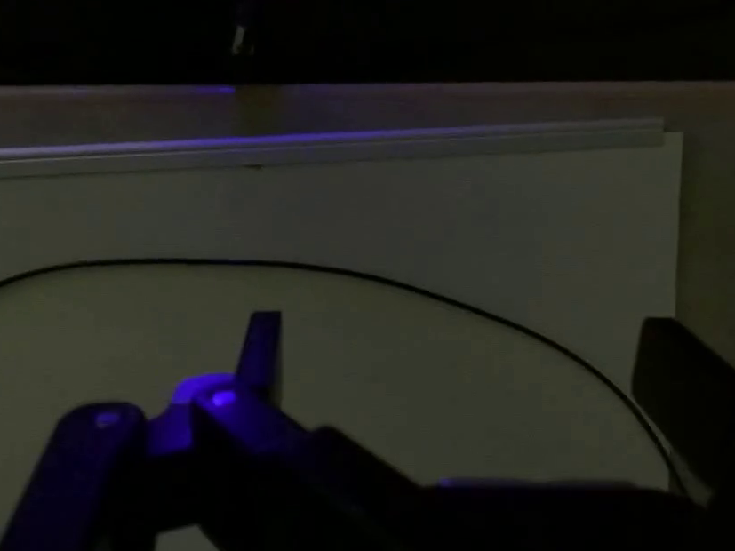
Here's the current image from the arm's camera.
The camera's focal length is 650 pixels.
Weighing pixel (x=73, y=349) against pixel (x=74, y=427) for camera distance, the nearer is pixel (x=74, y=427).
Pixel (x=51, y=304) sits 43.9 cm from the camera.
The depth of pixel (x=680, y=38) is 46.4 cm.
